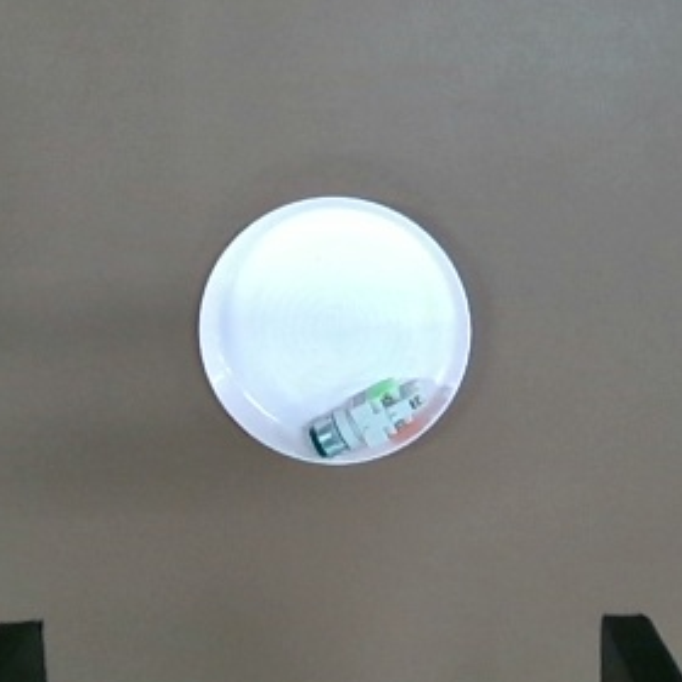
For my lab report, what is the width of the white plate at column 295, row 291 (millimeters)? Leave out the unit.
186
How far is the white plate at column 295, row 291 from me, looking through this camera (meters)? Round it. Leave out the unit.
0.65
